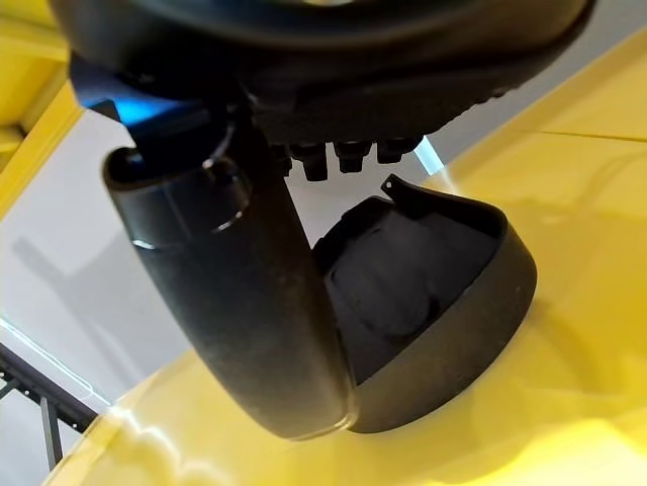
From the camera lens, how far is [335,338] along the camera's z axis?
7.9cm

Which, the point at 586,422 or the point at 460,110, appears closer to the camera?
the point at 460,110

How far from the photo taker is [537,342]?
0.477ft

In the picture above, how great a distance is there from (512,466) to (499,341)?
5.3cm

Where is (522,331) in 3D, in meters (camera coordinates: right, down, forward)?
(0.100, 0.040, 0.154)

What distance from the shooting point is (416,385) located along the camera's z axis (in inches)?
5.75

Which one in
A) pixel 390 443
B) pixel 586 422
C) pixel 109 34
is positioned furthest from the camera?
pixel 390 443

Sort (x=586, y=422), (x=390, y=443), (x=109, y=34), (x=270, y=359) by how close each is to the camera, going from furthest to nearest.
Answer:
(x=390, y=443)
(x=586, y=422)
(x=270, y=359)
(x=109, y=34)

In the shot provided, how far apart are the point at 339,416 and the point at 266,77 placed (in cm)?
8.5

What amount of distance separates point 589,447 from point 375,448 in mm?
91

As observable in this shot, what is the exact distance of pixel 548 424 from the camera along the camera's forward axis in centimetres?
11.8

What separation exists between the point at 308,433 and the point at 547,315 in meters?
0.135

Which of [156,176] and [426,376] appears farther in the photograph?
[426,376]

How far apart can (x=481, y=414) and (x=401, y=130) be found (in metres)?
0.131

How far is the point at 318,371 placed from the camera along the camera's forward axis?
76 mm

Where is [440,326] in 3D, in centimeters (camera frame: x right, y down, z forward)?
(5.3, 3.4, 14.0)

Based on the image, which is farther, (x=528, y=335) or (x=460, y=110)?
(x=528, y=335)

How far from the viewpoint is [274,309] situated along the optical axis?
0.065 metres

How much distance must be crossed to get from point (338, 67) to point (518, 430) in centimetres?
14.7

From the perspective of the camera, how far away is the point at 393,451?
5.91 inches

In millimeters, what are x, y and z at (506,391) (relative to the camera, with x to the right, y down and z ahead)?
(82, 63, 137)

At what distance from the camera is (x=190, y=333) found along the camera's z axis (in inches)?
2.66

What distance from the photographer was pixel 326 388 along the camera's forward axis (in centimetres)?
7.9
